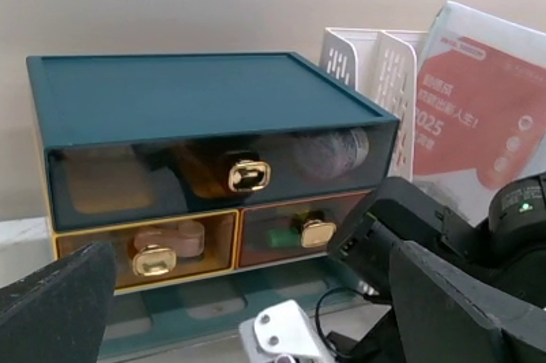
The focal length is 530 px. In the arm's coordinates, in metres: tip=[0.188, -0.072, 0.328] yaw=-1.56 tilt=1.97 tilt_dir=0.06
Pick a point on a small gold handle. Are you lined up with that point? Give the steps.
Small gold handle: pixel (158, 260)
Where the gripper would land if it went straight down: below the picture
Offset right in the picture ≈ -0.072 m
Offset up in the picture ≈ 0.260 m
Picture right, in the arm's axes = (cos(yaw), sin(yaw)) = (cos(-1.56), sin(-1.56)) = (0.011, -1.000)
Picture up, in the arm's axes = (-sin(yaw), cos(yaw)) = (1.000, 0.011)
Move = offset right * picture right + offset up * picture up = -0.072 * (0.011, -1.000) + 0.260 * (1.000, 0.011) = (0.259, 0.075) m
Goal = tip + move = (0.188, -0.072) + (0.259, 0.075) = (0.447, 0.003) m
Distance to move = sqrt(0.259^2 + 0.075^2) = 0.270 m
Lined up (within 0.02 m)? 0.270 >= 0.02, so no
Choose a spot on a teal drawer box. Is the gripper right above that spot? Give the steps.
Teal drawer box: pixel (151, 137)
Where the gripper would land if it went straight down: below the picture
Offset right in the picture ≈ -0.080 m
Offset up in the picture ≈ 0.270 m
Picture right, in the arm's axes = (cos(yaw), sin(yaw)) = (cos(-1.56), sin(-1.56)) = (0.011, -1.000)
Picture up, in the arm's axes = (-sin(yaw), cos(yaw)) = (1.000, 0.011)
Move = offset right * picture right + offset up * picture up = -0.080 * (0.011, -1.000) + 0.270 * (1.000, 0.011) = (0.269, 0.083) m
Goal = tip + move = (0.188, -0.072) + (0.269, 0.083) = (0.457, 0.011) m
Distance to move = sqrt(0.269^2 + 0.083^2) = 0.282 m
Lined up (within 0.02 m)? 0.282 >= 0.02, so no
